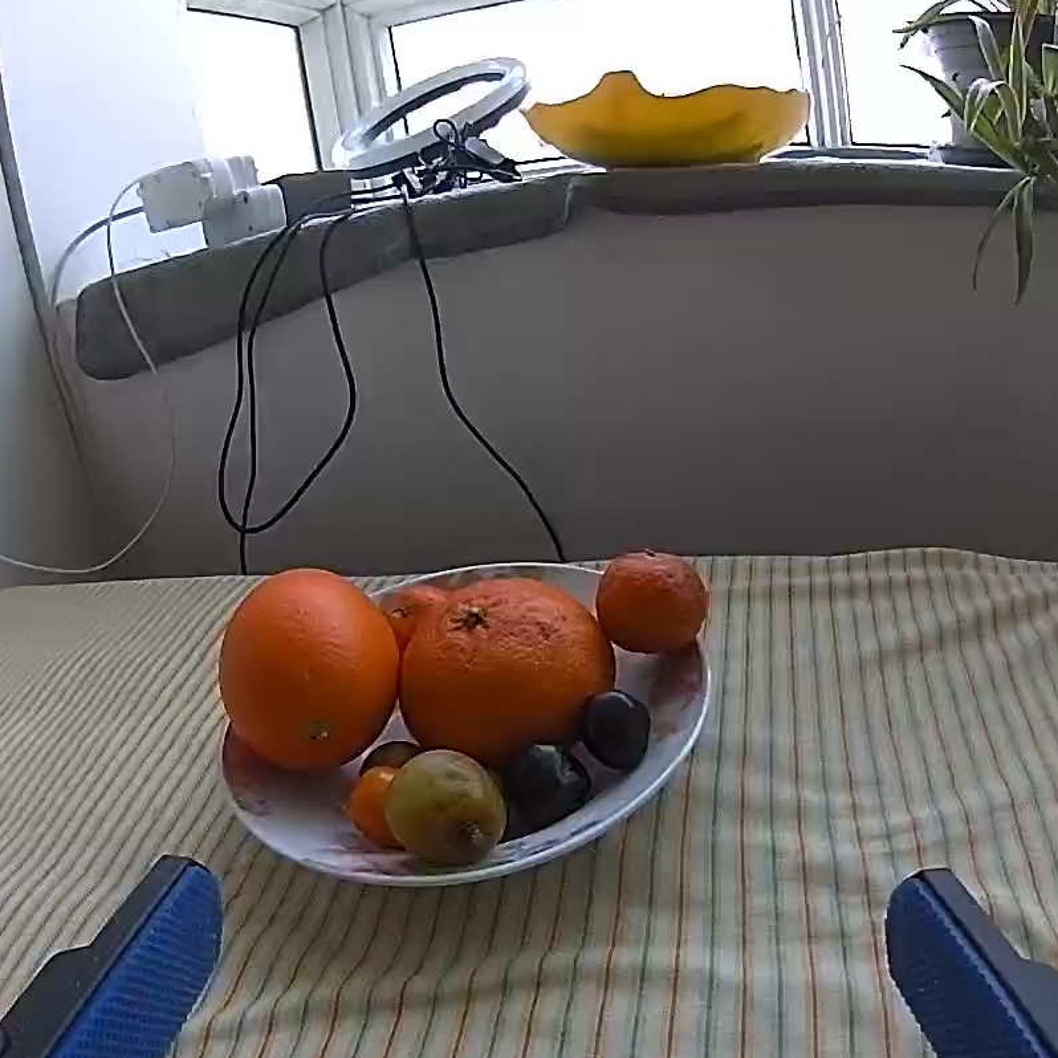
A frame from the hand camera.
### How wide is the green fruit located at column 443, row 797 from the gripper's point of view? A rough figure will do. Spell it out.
three centimetres

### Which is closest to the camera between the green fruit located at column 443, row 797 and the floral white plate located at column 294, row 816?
the green fruit

